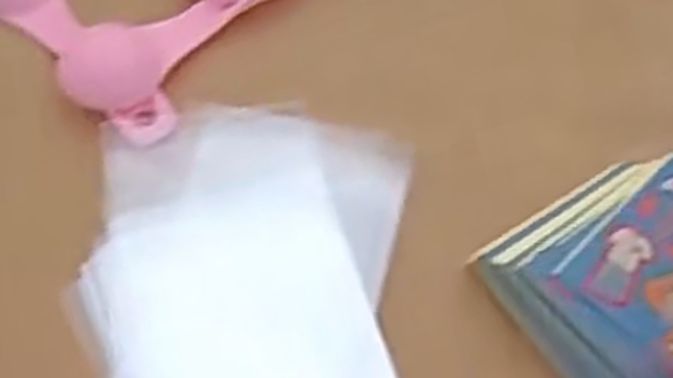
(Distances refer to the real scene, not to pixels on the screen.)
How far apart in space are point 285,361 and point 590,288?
0.305ft

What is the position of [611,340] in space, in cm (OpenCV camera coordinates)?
(7.9, 4.4, 32.9)

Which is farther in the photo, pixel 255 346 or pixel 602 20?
pixel 602 20

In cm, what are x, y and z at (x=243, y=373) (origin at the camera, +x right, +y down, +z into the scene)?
(-2.8, 5.6, 33.1)

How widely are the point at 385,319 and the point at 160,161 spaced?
0.298 feet

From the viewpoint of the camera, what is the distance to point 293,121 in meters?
0.373

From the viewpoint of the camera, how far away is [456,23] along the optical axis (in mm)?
406

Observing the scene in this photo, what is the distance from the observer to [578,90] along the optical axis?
398mm

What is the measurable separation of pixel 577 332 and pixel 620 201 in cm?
4.6

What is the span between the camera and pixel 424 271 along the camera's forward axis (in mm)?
353

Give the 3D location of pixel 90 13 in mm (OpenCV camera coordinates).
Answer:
(-92, -66, 400)

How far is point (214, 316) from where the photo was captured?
338mm

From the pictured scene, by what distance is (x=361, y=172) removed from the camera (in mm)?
364

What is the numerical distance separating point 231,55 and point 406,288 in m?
0.108

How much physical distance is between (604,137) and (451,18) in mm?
70

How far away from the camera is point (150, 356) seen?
330 millimetres

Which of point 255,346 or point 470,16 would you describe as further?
point 470,16

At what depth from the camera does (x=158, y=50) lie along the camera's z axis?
0.388m

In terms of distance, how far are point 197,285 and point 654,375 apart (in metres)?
0.137

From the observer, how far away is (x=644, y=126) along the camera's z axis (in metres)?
0.393
